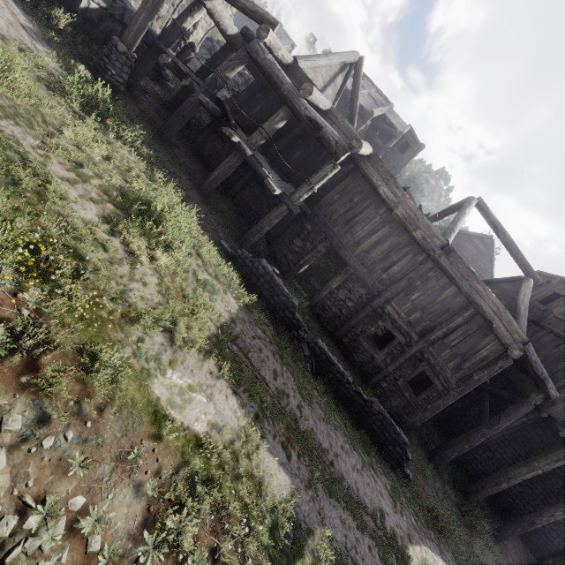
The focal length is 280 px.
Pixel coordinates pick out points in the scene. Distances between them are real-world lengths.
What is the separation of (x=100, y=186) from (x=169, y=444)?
4961 mm

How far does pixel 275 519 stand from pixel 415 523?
18.5 feet

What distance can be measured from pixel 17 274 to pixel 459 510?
16.2 m

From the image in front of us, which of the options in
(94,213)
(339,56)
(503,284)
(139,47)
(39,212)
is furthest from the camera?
(503,284)

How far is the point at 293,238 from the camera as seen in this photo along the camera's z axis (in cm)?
1174

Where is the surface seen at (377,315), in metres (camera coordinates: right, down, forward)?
(3.88, 1.35, 11.54)

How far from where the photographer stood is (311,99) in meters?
8.88

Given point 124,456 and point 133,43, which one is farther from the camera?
point 133,43

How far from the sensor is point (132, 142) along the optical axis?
7.44m

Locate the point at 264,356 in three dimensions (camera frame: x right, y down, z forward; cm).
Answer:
(-43, 176, 676)

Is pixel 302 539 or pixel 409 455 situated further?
pixel 409 455

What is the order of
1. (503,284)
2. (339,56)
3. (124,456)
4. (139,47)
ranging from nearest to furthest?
(124,456), (139,47), (339,56), (503,284)

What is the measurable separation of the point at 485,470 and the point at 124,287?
61.9 feet

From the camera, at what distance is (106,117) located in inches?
282

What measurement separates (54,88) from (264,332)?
7.32 m

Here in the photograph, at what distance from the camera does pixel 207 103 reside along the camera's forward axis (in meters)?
8.44

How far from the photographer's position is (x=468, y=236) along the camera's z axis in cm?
2678

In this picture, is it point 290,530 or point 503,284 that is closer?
point 290,530

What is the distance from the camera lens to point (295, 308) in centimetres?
856

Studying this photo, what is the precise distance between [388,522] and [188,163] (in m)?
12.4

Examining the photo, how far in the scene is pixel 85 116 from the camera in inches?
259

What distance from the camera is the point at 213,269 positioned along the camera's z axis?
23.6ft

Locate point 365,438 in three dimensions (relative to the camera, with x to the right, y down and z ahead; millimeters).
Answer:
(2494, 4658, 8445)
